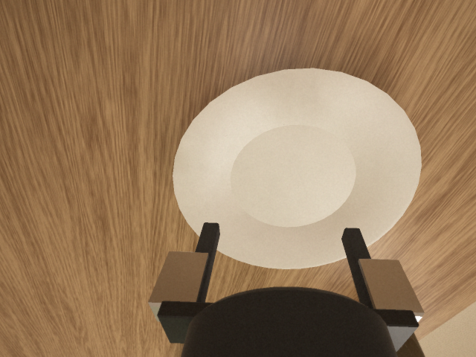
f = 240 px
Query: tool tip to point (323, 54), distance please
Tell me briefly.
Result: About 0.094 m from point (323, 54).
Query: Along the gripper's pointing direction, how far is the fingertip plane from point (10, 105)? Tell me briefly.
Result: Roughly 0.038 m ahead of the tips.
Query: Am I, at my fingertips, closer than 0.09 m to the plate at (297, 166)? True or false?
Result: True
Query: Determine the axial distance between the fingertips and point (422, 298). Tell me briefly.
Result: Roughly 0.044 m.
